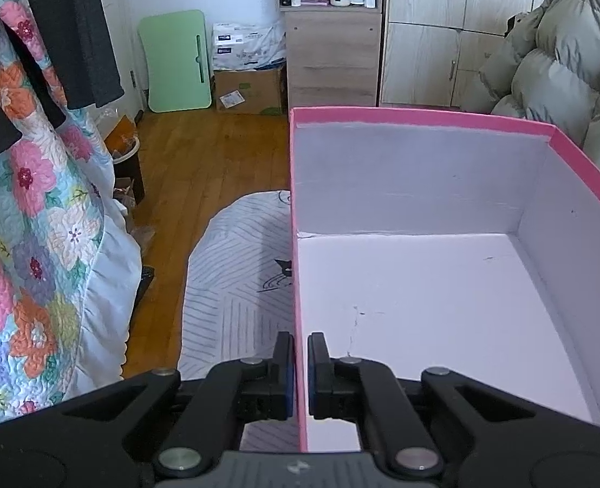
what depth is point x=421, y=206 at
The camera is 0.31 meters from point x=421, y=206.
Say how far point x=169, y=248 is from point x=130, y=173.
That's roughly 0.36 meters.
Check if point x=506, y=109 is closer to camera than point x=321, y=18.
Yes.
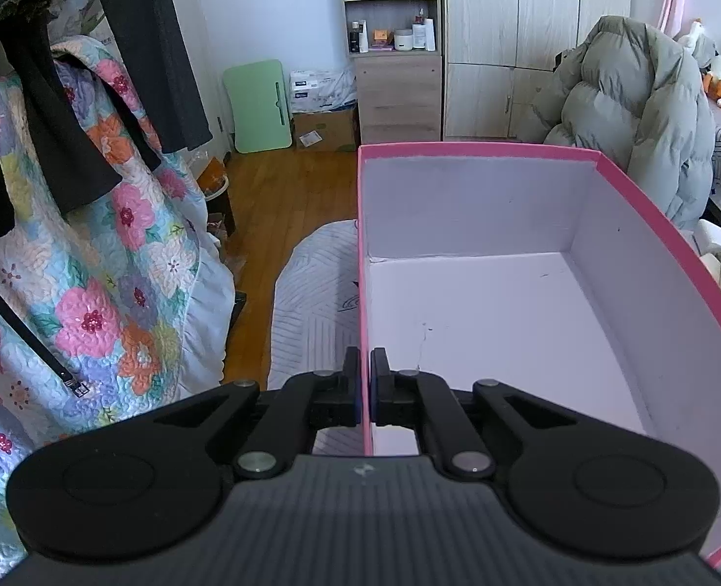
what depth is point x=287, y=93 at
The camera is 1.95 meters from point x=287, y=93.
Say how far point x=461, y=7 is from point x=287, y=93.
That's roughly 1.14 meters.
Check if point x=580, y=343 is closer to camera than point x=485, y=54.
Yes.
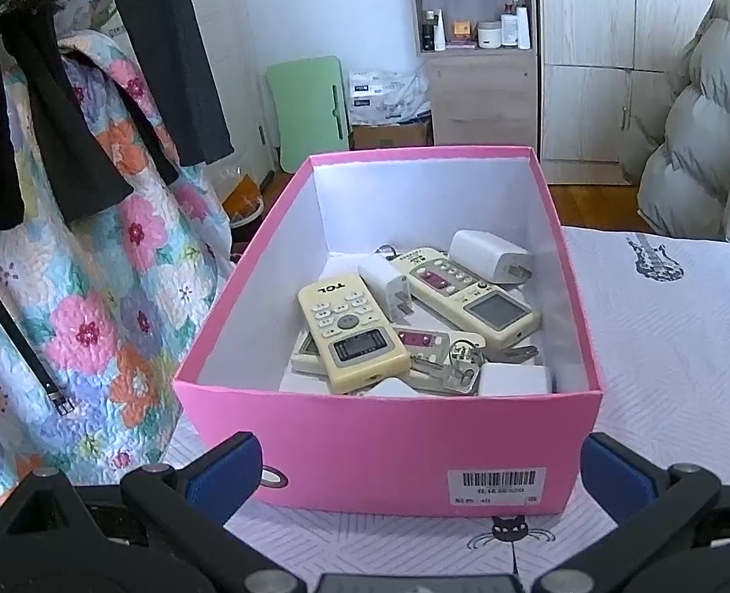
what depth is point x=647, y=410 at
The camera is 0.31 meters from point x=647, y=410.
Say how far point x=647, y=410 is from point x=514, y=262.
That's roughly 0.16 meters.
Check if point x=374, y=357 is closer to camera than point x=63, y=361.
Yes.
